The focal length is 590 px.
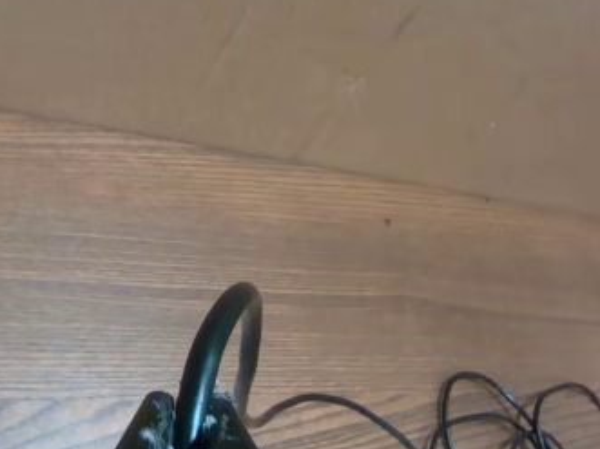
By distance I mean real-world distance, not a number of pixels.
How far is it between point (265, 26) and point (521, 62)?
0.27m

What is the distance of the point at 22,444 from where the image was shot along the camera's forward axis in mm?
351

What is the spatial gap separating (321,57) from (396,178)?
0.784 feet

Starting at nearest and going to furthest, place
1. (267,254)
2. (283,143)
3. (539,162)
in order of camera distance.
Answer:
1. (267,254)
2. (283,143)
3. (539,162)

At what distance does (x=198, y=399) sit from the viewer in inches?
3.41

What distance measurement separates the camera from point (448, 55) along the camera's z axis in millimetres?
581

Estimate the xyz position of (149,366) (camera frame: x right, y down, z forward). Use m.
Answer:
(-0.112, 0.106, 0.428)

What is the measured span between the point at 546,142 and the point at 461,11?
0.904 feet

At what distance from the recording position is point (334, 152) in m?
0.66

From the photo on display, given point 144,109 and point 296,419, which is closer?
point 296,419

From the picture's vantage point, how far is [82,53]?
0.46 m

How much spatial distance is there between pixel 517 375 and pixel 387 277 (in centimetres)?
17.0

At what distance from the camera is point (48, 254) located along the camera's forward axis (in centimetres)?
43.1

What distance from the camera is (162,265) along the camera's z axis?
485 millimetres

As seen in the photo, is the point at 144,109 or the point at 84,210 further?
the point at 144,109

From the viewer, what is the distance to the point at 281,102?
0.57 meters

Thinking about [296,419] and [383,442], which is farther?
[383,442]

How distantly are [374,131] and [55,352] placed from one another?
15.89 inches

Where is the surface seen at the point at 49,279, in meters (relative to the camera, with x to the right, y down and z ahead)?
(-0.188, 0.042, 0.421)

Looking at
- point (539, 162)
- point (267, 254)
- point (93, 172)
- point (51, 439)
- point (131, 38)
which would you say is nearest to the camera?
point (51, 439)

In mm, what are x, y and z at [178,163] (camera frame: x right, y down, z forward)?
(-118, -59, 559)

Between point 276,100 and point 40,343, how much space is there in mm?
312

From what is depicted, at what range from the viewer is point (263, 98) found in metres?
0.56
